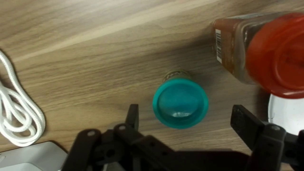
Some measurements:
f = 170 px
Prompt: Does a 2.6cm opening suffice to grasp the teal-lidded tub at pixel 180,103 across its width?
Response: no

Prompt: How far is the teal-lidded tub at pixel 180,103 from where the picture was taken (centimetres)?
Response: approximately 16cm

